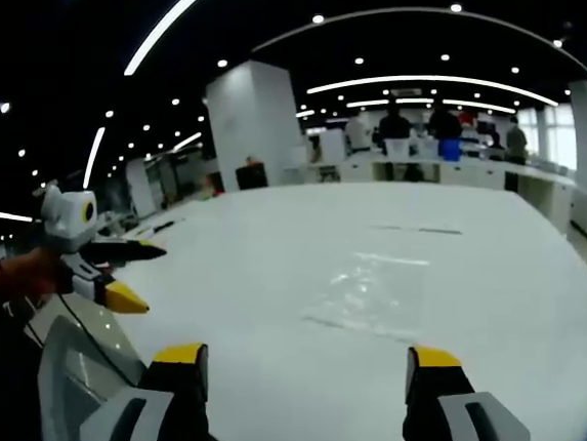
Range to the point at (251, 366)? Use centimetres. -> 23 cm
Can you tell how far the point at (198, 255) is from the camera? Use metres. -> 0.60 m
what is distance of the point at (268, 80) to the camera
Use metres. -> 2.36 m
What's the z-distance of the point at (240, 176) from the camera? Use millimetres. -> 2622 mm
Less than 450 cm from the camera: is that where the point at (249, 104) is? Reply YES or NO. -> YES
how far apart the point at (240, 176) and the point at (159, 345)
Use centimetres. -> 251 cm
